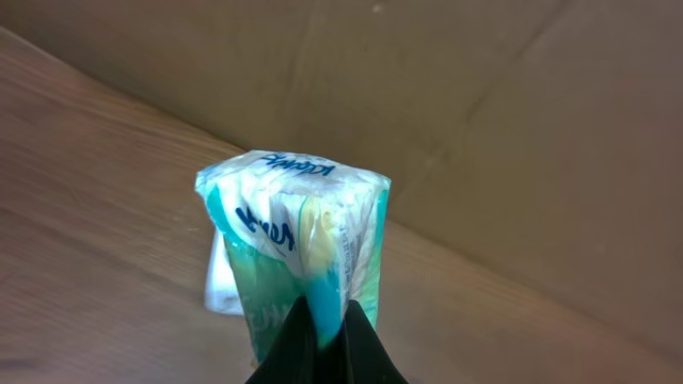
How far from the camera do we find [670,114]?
228 mm

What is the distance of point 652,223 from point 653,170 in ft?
0.23

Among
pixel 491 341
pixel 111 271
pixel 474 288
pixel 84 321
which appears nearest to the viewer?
pixel 84 321

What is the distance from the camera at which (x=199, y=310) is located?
31.6cm

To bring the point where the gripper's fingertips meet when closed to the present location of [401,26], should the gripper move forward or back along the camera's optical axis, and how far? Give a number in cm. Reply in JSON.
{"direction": "forward", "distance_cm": 14.8}

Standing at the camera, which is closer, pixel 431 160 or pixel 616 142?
pixel 616 142

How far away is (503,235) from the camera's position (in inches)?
14.94

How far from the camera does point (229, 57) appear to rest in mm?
321

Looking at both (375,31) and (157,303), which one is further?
(157,303)

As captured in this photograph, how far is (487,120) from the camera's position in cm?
27.7

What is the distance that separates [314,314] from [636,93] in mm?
264

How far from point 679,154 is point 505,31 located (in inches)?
6.20

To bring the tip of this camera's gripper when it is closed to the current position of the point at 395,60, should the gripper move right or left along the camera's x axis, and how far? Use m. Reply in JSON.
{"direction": "right", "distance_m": 0.044}

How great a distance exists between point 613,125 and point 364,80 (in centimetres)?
18.6

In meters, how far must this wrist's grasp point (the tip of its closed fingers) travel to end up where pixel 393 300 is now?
0.29

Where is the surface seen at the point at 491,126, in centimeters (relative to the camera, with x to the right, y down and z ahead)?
(12.5, -5.2, 28.1)

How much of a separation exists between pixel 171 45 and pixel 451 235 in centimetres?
36.5

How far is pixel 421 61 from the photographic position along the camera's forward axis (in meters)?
0.26

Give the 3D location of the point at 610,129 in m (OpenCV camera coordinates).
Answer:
(0.198, -0.044, 0.248)

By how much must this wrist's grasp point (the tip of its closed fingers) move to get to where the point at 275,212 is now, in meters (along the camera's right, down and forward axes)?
(-0.016, -0.029, -0.007)

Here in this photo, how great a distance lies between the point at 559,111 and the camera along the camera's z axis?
25.1 cm

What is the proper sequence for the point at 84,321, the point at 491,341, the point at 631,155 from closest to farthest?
the point at 631,155
the point at 84,321
the point at 491,341

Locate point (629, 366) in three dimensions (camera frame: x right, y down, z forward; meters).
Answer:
(0.345, 0.209, 0.407)

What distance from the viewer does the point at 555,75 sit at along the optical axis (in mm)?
233

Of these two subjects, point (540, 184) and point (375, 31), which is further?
point (540, 184)

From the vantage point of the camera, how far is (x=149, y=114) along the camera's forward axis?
0.41 meters

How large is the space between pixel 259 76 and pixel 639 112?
0.30 meters
